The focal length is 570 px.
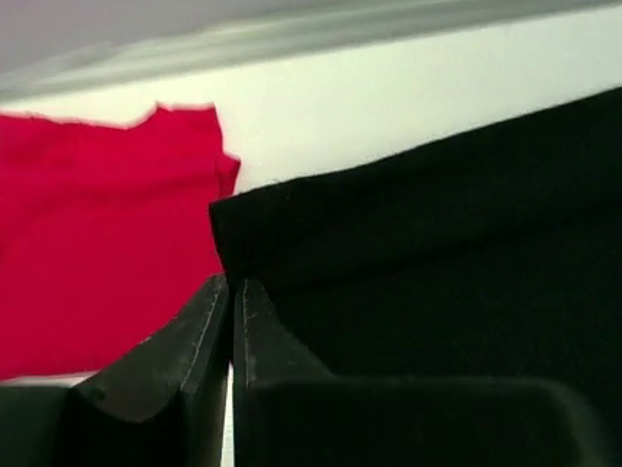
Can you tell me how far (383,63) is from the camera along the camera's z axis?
2.062ft

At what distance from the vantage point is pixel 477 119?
61.0cm

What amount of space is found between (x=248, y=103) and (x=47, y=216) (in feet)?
0.768

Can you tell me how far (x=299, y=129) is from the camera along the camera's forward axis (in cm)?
58.7

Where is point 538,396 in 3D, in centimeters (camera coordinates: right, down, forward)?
(1.3, 1.0, 3.4)

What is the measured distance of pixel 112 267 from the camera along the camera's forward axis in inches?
19.11

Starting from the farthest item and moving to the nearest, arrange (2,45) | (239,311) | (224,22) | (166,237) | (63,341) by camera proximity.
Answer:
(224,22), (2,45), (166,237), (63,341), (239,311)

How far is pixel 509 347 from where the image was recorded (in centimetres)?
48.2

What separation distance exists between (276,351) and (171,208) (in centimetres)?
43.7

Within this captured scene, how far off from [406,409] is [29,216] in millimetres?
533

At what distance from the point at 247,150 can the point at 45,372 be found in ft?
0.920

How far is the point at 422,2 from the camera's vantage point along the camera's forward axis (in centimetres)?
65.3

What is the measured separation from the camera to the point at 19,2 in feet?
1.642

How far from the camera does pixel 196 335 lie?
0.324 feet

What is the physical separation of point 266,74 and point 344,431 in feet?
1.995

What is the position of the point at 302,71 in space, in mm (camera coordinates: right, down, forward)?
(-10, -176, 615)

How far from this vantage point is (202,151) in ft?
1.791

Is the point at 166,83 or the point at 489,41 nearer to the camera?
the point at 166,83

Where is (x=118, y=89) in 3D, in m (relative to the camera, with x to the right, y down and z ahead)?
(-0.207, -0.155, 0.588)

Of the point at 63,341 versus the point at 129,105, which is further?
the point at 129,105

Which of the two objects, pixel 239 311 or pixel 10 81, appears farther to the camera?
pixel 10 81

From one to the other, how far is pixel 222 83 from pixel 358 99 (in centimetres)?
14.7

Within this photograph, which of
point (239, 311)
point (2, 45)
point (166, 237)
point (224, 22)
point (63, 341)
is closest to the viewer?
point (239, 311)
